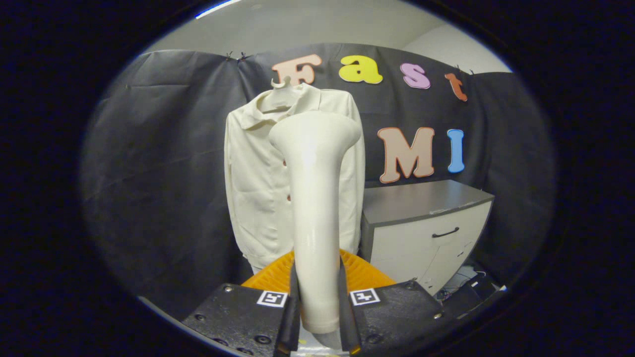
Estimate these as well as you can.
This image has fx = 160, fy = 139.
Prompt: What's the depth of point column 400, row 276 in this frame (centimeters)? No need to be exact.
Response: 43 centimeters

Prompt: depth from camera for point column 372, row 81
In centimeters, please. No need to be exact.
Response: 64 centimeters

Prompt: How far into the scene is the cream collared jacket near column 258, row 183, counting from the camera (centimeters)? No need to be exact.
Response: 41 centimeters

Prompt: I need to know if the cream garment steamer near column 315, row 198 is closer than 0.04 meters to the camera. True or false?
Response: False

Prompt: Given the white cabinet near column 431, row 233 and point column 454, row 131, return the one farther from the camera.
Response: Point column 454, row 131

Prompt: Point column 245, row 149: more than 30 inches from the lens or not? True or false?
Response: False

